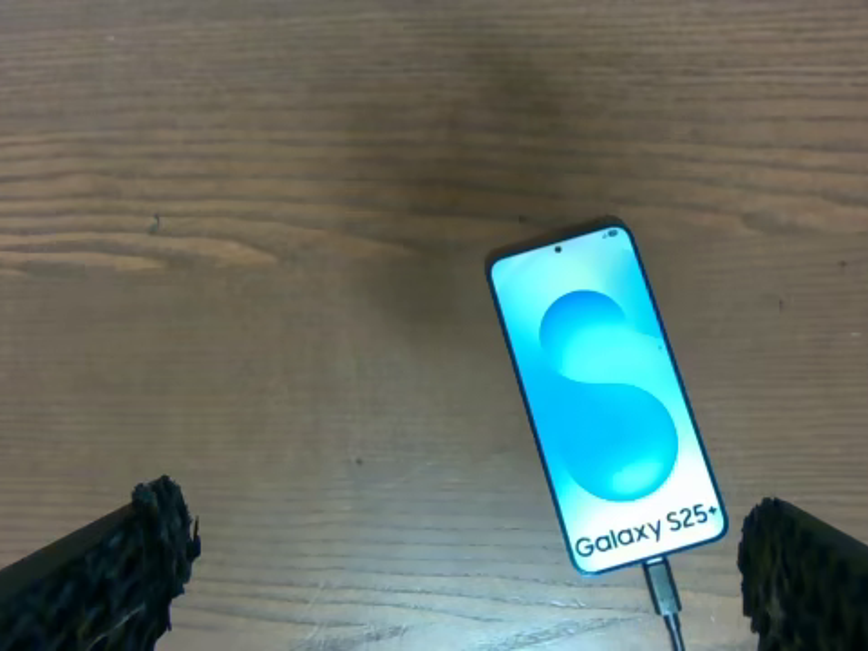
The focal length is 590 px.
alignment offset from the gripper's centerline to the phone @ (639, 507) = 8.1 cm to the right, 12.3 cm down.
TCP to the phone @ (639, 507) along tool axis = 13.7 cm.
